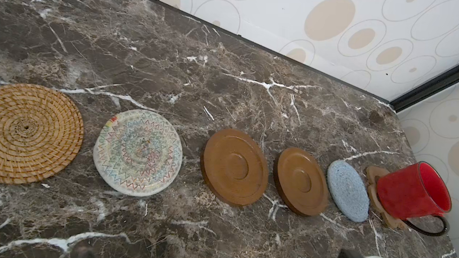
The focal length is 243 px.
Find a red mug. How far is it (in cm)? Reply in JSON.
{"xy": [411, 191], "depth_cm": 43.9}
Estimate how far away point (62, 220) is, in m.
0.24
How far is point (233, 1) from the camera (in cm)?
49.0
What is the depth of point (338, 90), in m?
0.62
